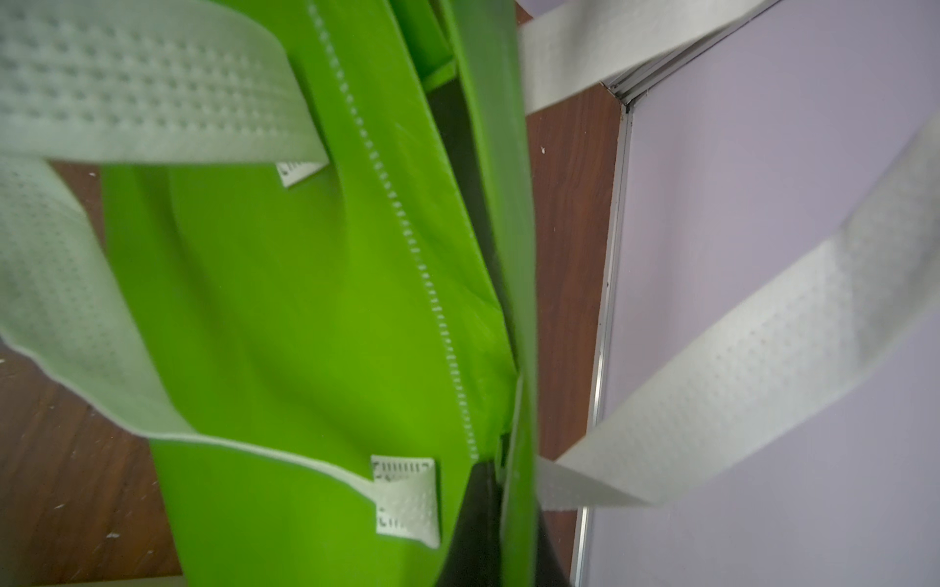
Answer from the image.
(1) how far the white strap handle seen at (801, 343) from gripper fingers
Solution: Close to 82 mm.
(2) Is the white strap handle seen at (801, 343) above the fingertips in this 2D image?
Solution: Yes.
